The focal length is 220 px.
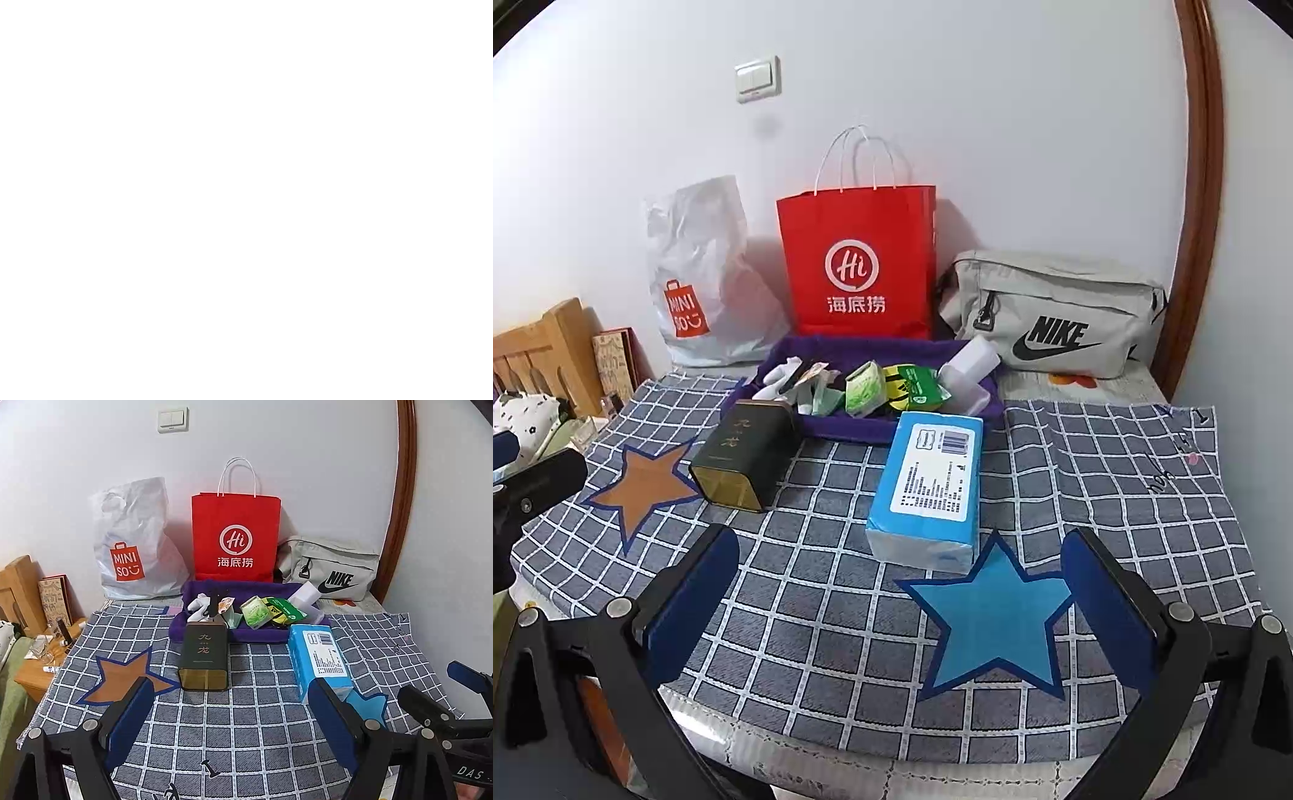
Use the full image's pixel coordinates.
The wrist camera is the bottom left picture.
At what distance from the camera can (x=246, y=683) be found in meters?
0.371

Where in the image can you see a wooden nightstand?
(40, 669)

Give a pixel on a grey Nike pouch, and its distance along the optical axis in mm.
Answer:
(333, 570), 613 mm

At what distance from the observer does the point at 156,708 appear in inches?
11.95

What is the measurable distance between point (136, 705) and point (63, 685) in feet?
1.235

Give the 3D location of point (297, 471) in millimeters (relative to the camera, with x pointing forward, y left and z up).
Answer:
(587, -165, 403)

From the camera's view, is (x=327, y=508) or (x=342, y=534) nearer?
(x=327, y=508)

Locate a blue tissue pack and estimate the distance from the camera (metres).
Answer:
[320,658], 0.362 metres

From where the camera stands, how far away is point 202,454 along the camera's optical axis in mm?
530

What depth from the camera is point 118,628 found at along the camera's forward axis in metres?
0.455

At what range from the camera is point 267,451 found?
546 mm

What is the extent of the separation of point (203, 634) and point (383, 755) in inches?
14.12

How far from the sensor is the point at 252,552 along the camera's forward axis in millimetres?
587

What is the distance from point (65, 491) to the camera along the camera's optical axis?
0.486m

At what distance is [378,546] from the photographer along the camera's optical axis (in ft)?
2.449

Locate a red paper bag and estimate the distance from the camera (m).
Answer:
(234, 534), 0.557 m

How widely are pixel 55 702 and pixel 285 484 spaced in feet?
2.646

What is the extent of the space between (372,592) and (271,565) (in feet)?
1.749

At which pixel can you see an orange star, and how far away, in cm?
(121, 679), 33.7 cm

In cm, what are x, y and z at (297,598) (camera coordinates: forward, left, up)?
(55.3, -13.2, 0.4)

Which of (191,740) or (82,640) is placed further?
(82,640)

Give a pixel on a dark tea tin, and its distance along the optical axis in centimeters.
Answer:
(204, 654), 34.1 centimeters

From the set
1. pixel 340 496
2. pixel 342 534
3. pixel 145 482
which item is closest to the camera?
pixel 145 482
